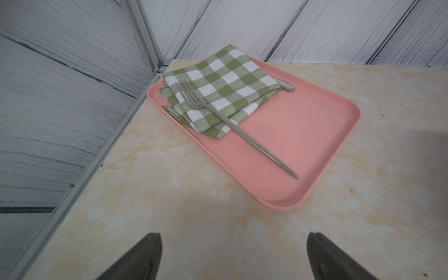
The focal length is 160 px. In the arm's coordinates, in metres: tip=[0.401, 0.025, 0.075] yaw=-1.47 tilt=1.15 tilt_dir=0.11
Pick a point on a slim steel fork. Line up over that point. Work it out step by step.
Slim steel fork: pixel (233, 126)
Going straight down, the gripper lands at: (229, 251)
Error right in the picture: about 0.007 m
Error up in the picture: about 0.139 m
Picture right, in the arm's axes = (cos(yaw), sin(yaw)) = (cos(-1.47), sin(-1.47)) = (0.101, -0.995)
Picture up, in the arm's axes = (-sin(yaw), cos(yaw)) = (0.995, 0.101)
Move = error right * picture right + error up * picture up = 0.007 * (0.101, -0.995) + 0.139 * (0.995, 0.101) = (0.139, 0.007) m
Target = tip + move = (0.401, 0.025) + (0.139, 0.007) = (0.540, 0.032) m
Distance to move = sqrt(0.139^2 + 0.007^2) = 0.139 m
Already lined up (within 0.02 m)? 0.139 >= 0.02, so no
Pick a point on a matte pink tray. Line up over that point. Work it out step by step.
Matte pink tray: pixel (290, 126)
Going straight down, the gripper lands at: (229, 251)
Error right in the picture: about 0.093 m
Error up in the picture: about 0.144 m
Picture right, in the arm's axes = (cos(yaw), sin(yaw)) = (cos(-1.47), sin(-1.47)) = (0.101, -0.995)
Picture up, in the arm's axes = (-sin(yaw), cos(yaw)) = (0.995, 0.101)
Move = error right * picture right + error up * picture up = 0.093 * (0.101, -0.995) + 0.144 * (0.995, 0.101) = (0.153, -0.078) m
Target = tip + move = (0.401, 0.025) + (0.153, -0.078) = (0.554, -0.053) m
Distance to move = sqrt(0.153^2 + (-0.078)^2) = 0.172 m
Already lined up (within 0.02 m)? 0.172 >= 0.02, so no
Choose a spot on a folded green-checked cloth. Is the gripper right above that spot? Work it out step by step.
Folded green-checked cloth: pixel (225, 80)
Going straight down, the gripper lands at: (229, 251)
Error right in the picture: about -0.004 m
Error up in the picture: about 0.244 m
Picture right, in the arm's axes = (cos(yaw), sin(yaw)) = (cos(-1.47), sin(-1.47)) = (0.101, -0.995)
Picture up, in the arm's axes = (-sin(yaw), cos(yaw)) = (0.995, 0.101)
Move = error right * picture right + error up * picture up = -0.004 * (0.101, -0.995) + 0.244 * (0.995, 0.101) = (0.242, 0.029) m
Target = tip + move = (0.401, 0.025) + (0.242, 0.029) = (0.643, 0.054) m
Distance to move = sqrt(0.242^2 + 0.029^2) = 0.244 m
Lined up (within 0.02 m)? 0.244 >= 0.02, so no
